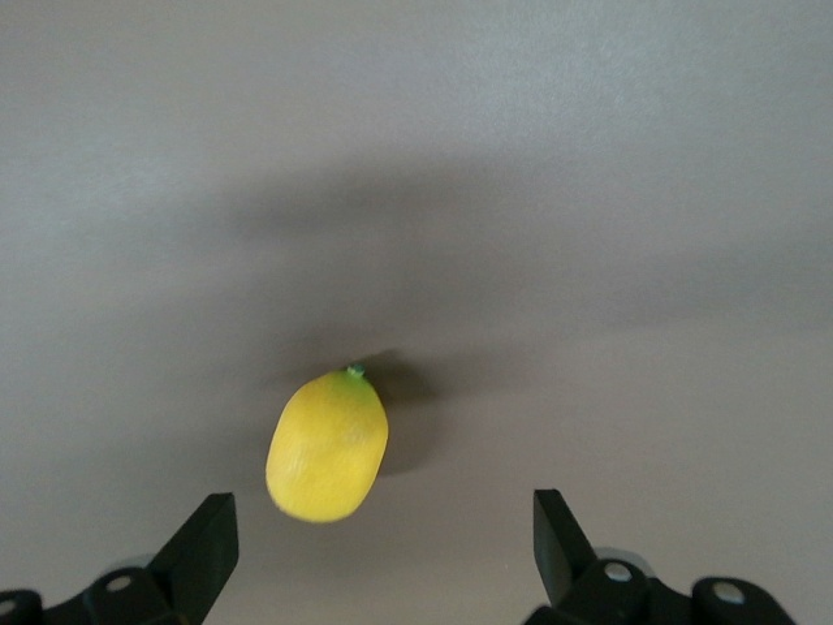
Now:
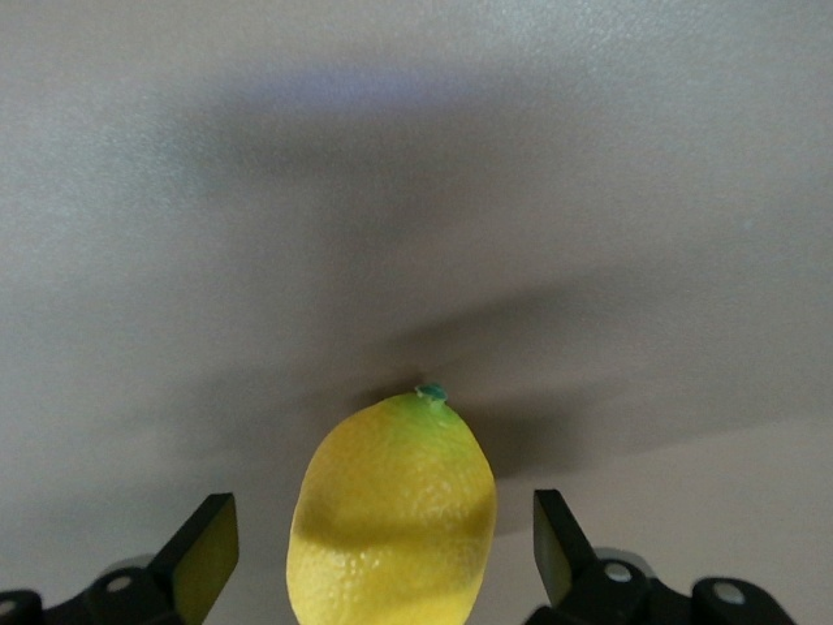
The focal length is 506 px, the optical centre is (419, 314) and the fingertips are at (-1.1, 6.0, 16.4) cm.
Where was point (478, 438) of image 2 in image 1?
[384, 403]
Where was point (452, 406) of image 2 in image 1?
[368, 377]
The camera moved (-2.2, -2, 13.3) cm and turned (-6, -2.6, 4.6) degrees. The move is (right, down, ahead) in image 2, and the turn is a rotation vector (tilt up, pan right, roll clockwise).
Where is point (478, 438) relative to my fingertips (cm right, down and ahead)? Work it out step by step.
Same point in image 1: (384, 403)
Lens distortion: small
With the camera's turn undone = (384, 403) rotated by (6, 2.6, -4.6) degrees = (412, 351)
Shift in y = 351 - 438 = -87 px
Pixels from centre = 351 - 314 = 37 px
Depth = (focal length * move down - pixels from centre * move ahead) / shift = (506 * (-2) - 37 * 13.3) / (-87) = (-1012 - 492.1) / (-87) = -1504.1 / (-87) = 17.3 cm
Right of the camera = (x - centre x) * depth / focal length = (478 - 419) * 17.3 / 506 = 2.0 cm
Down from the camera = (y - centre y) * depth / focal length = (438 - 314) * 17.3 / 506 = 4.2 cm
Offset = (right, down, depth) - fingertips = (2.0, 4.2, 17.3) - (-1.1, 6.0, 16.4) = (3.1, -1.8, 0.9) cm
Between the fingers? maybe
